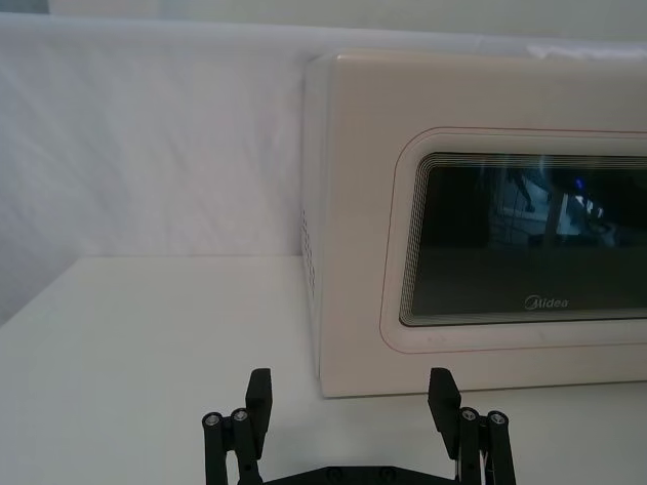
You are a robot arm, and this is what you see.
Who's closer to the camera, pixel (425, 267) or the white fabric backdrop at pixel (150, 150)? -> pixel (425, 267)
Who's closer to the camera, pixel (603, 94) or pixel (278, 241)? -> pixel (603, 94)
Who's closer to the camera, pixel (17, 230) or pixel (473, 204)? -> pixel (473, 204)
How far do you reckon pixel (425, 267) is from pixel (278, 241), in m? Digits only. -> 0.341
